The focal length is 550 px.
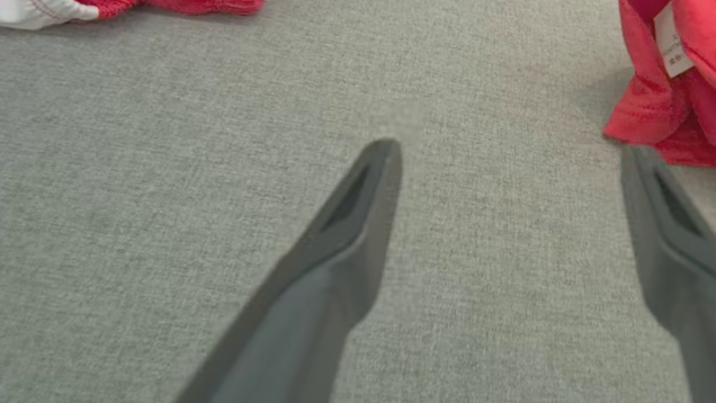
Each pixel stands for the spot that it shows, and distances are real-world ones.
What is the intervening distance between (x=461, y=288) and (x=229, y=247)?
0.082 meters

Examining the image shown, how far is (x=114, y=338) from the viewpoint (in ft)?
0.631

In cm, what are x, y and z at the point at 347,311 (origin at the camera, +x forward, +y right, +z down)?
(8.7, -0.1, 1.6)

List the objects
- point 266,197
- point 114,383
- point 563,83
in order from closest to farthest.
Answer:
point 114,383
point 266,197
point 563,83

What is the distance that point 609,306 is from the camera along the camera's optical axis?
0.197m

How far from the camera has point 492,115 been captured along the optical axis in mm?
246

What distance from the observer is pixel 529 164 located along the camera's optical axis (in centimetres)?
23.0

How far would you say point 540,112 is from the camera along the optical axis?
0.818ft

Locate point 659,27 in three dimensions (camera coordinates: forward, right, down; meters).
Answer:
(0.202, 0.123, -0.071)

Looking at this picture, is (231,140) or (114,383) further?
(231,140)

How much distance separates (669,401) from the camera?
18.0cm

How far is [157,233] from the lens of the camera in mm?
210

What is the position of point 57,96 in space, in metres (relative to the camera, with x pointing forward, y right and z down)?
(0.243, -0.116, -0.042)

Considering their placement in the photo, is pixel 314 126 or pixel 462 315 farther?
pixel 314 126

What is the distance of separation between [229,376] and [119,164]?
0.173 meters

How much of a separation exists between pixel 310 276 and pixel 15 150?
0.615 feet

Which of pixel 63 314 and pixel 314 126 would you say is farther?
pixel 314 126

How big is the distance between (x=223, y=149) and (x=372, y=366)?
10.2 cm

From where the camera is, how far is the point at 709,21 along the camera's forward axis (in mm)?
182

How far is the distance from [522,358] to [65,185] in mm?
170

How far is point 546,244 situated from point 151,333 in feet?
0.450

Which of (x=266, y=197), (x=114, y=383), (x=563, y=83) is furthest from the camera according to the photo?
(x=563, y=83)

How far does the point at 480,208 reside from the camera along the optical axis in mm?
218
